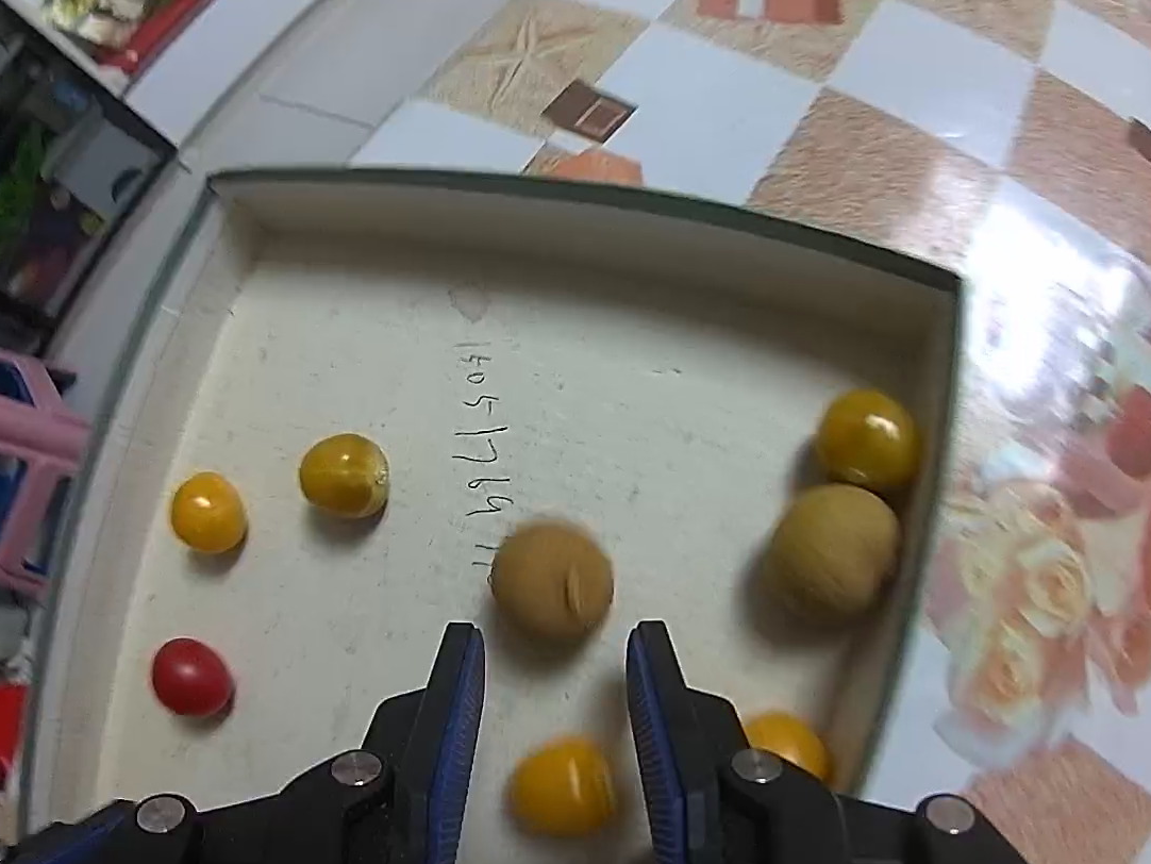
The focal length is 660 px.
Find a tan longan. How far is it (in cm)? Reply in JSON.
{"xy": [552, 581], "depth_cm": 12.2}
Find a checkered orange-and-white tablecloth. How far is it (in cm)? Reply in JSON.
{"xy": [1047, 105], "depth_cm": 14.3}
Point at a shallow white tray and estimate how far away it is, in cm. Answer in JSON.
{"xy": [940, 499], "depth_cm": 10.2}
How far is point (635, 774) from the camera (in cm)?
13.4
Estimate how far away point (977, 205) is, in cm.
14.5
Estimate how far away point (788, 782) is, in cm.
7.0
